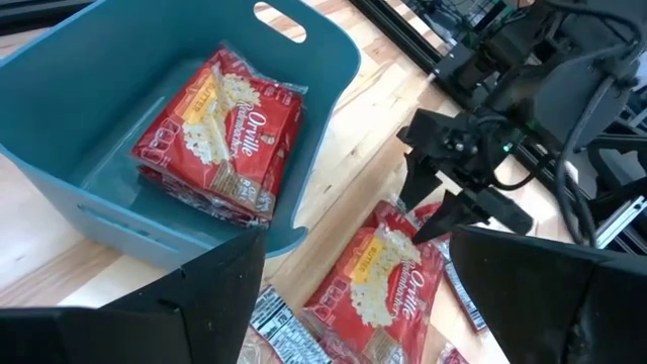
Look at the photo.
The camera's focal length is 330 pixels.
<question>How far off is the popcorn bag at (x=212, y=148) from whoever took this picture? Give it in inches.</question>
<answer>11.0 in</answer>
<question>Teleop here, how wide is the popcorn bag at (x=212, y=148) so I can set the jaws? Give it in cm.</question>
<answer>11.6 cm</answer>
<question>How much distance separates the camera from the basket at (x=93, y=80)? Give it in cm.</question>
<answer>24.5 cm</answer>
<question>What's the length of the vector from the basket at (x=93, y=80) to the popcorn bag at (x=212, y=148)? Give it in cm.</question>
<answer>9.9 cm</answer>
